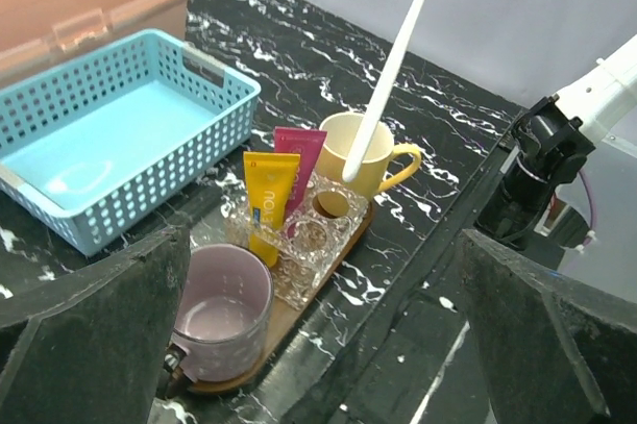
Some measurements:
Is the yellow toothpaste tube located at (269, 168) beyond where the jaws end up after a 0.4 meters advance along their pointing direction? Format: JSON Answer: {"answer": false}
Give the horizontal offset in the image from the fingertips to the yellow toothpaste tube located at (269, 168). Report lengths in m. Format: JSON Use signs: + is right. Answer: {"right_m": -0.046}
